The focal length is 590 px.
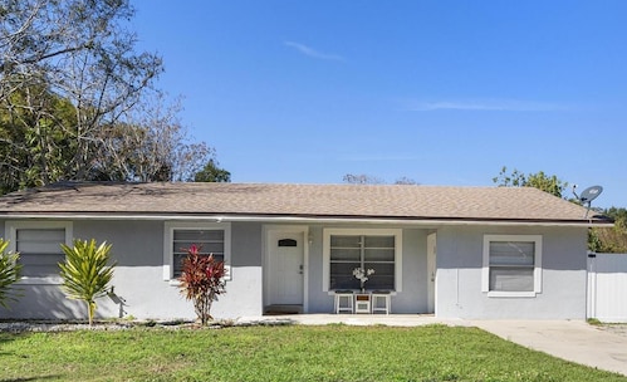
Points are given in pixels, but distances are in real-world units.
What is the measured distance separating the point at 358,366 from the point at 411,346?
2.06 meters

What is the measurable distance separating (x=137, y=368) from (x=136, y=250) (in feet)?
21.0

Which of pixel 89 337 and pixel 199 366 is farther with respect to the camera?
pixel 89 337

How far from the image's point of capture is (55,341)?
10.2m

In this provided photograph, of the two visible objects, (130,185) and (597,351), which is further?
(130,185)

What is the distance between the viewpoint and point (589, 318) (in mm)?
14420

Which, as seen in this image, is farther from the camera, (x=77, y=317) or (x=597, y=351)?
(x=77, y=317)

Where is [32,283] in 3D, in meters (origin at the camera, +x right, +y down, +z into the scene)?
(-6.56, 2.15, 13.65)

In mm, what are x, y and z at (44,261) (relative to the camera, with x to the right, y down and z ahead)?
(-6316, 1668, 13758)

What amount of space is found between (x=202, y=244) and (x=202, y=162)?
69.8 ft

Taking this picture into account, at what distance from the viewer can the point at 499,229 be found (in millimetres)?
14355

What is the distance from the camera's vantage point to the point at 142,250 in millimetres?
13865

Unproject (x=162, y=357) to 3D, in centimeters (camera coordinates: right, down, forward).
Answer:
(-222, 245, 867)

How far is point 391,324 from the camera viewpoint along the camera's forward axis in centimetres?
1296

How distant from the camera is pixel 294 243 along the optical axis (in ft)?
50.6

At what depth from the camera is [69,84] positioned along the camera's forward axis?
60.5 feet

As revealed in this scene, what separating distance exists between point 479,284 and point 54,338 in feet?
30.7

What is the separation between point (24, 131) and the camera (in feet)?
83.1

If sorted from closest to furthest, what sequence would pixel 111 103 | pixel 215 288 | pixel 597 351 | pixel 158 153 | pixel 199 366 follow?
pixel 199 366 → pixel 597 351 → pixel 215 288 → pixel 111 103 → pixel 158 153

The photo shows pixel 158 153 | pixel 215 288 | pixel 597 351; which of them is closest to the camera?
pixel 597 351

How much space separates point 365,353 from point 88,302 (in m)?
6.52

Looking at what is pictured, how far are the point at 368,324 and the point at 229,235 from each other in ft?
12.6

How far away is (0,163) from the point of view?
2513cm
